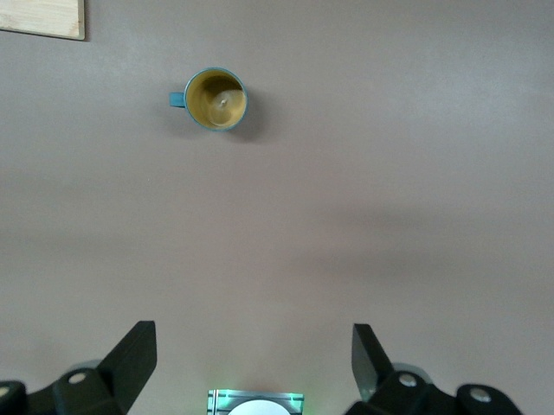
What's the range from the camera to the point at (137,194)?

Approx. 566 mm.

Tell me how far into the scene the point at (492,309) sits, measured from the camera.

Approx. 652 mm.

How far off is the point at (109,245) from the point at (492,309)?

Approx. 733 mm.

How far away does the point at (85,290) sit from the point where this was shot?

Approx. 607 mm.

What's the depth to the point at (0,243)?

Approx. 577 mm.

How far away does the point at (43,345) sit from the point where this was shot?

Approx. 631 mm.

